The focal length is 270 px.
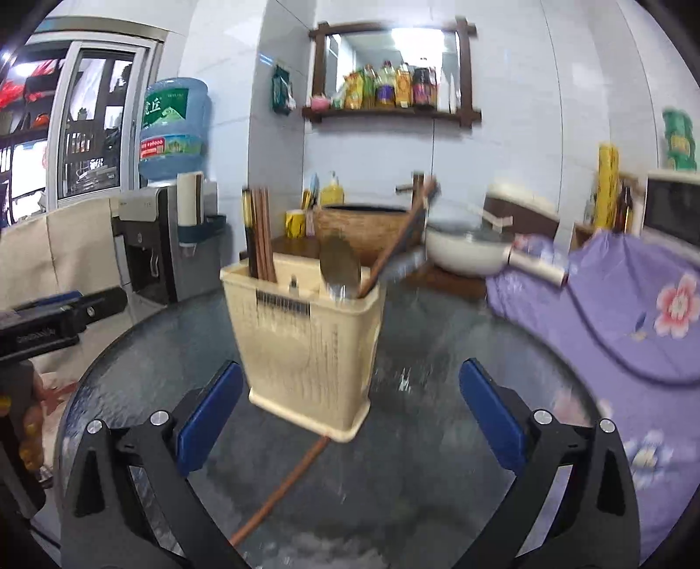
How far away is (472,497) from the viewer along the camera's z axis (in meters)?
0.163

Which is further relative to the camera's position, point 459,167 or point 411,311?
point 459,167

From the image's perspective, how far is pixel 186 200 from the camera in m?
0.695

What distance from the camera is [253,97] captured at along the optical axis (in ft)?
2.441

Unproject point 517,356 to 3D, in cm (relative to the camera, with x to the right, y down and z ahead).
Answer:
(27.5, 12.1, 36.7)

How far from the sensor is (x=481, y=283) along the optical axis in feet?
2.235

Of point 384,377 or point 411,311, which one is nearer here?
point 384,377

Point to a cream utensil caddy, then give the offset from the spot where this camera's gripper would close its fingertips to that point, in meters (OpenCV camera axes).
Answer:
[306, 345], offset (-0.036, 0.013, 0.078)

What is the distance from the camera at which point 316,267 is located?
261 millimetres

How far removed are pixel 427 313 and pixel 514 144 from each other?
900 millimetres

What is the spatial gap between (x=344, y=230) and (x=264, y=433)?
2.033 feet

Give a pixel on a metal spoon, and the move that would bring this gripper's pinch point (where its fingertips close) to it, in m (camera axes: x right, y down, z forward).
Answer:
(339,266), offset (-0.009, -0.049, 0.089)

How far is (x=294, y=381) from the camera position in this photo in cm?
23.3

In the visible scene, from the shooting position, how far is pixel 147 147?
0.645 m

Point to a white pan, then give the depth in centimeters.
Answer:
(463, 254), 66.9 centimeters

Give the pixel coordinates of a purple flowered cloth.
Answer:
(612, 315)

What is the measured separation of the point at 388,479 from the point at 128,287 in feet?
3.848

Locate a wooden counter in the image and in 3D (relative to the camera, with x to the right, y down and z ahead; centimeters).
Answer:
(446,280), at (26.1, -0.6, 69.4)

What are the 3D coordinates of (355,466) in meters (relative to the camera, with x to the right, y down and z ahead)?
(0.005, 0.170, 0.207)

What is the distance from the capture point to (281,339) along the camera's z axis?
0.217m

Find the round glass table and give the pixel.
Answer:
[459, 350]

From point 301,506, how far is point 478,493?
0.512 ft

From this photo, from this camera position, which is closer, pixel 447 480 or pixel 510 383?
pixel 447 480
